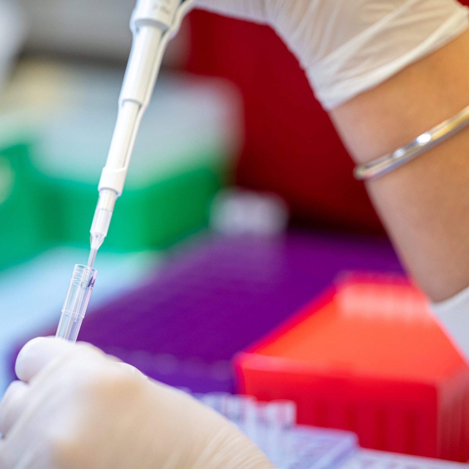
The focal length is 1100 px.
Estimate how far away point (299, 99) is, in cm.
99.7
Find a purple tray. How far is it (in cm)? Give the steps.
Position in the image: (224, 303)
Edges: (105, 350), (382, 239)
Apparent size = √((382 − 105)² + (350 − 239)²) = 298 px
True size ≈ 19.5 cm
Depth = focal length × true size ÷ apparent size = 1100 × 19.5 ÷ 298 = 72.0 cm
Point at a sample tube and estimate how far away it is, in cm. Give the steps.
Position in the image: (76, 302)
Edges: (65, 339), (87, 266)
Apparent size = √((87 − 65)² + (339 − 266)²) = 76 px
True size ≈ 3.0 cm
Depth = focal length × true size ÷ apparent size = 1100 × 3.0 ÷ 76 = 43.4 cm
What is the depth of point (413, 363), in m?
0.541
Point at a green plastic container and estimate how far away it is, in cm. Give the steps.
Position in the image: (155, 166)
Edges: (39, 196), (239, 127)
Apparent size = √((239 − 39)² + (196 − 127)²) = 212 px
True size ≈ 17.6 cm
Depth = focal length × true size ÷ apparent size = 1100 × 17.6 ÷ 212 = 91.3 cm
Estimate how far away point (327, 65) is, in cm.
46.2
